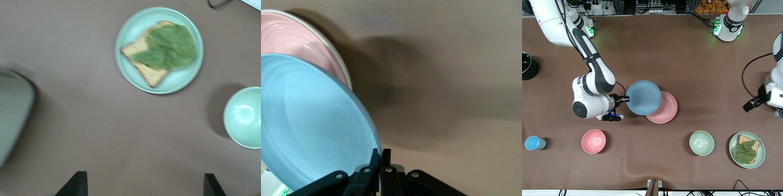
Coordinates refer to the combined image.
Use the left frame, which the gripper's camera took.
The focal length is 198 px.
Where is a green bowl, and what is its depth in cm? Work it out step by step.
Position in the image: (254, 117)
Edge pixels: (255, 86), (255, 148)
Size in the image = 148 - 86 = 62 px
True size ≈ 13.8 cm
Distance = focal length · true size / size in the image = 198 · 13.8 / 62 = 44.1 cm
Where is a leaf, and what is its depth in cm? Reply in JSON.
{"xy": [159, 50], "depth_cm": 44.1}
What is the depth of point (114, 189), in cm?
49.2
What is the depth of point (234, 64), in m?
0.47
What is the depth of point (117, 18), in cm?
47.6
